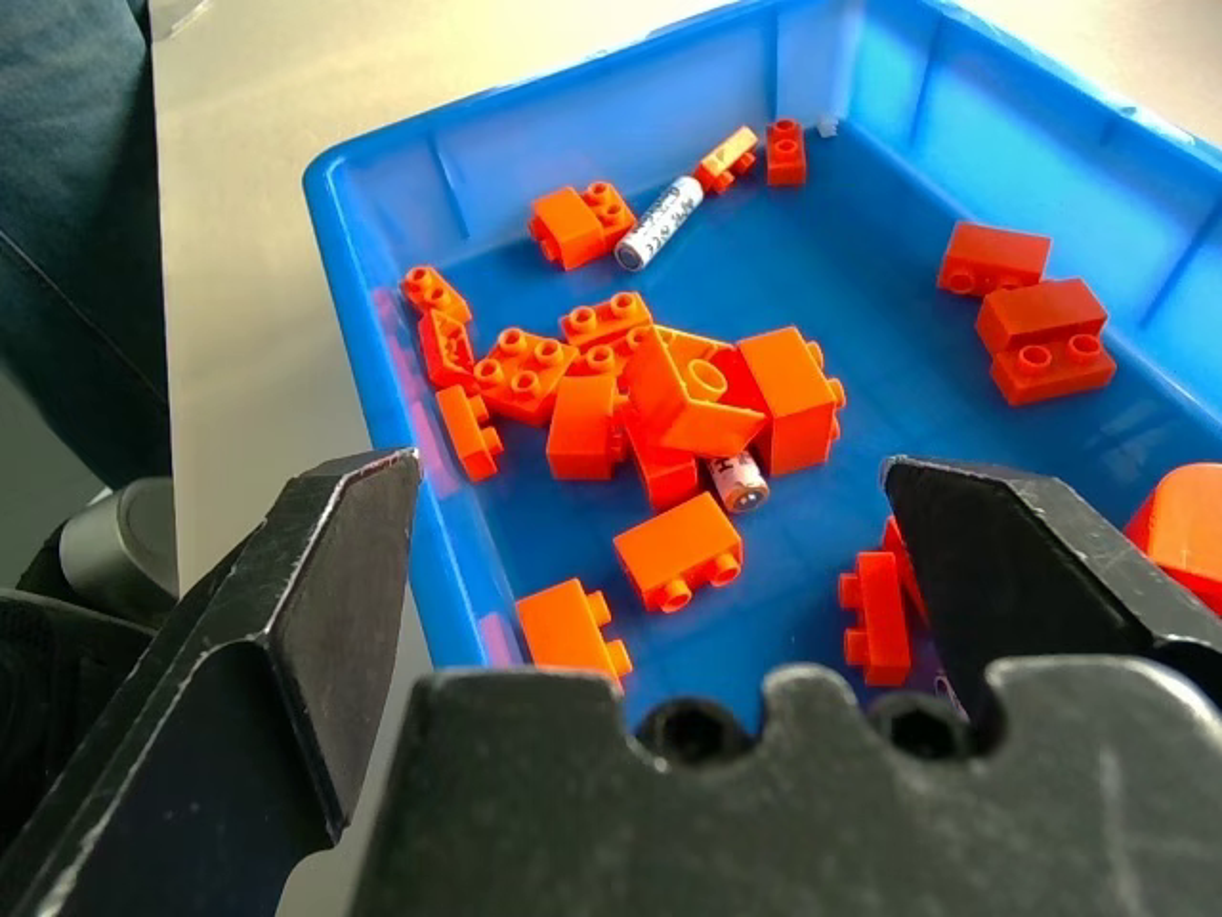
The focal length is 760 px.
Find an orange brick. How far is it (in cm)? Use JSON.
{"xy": [684, 549], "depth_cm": 19.7}
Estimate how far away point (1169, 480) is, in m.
0.167
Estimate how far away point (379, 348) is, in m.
0.206
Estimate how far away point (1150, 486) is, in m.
0.198
